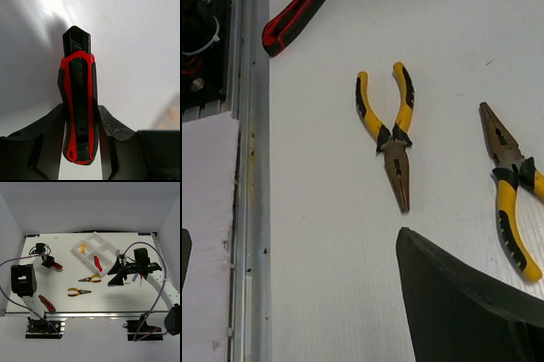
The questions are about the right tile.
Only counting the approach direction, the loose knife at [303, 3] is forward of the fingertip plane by 42 cm.
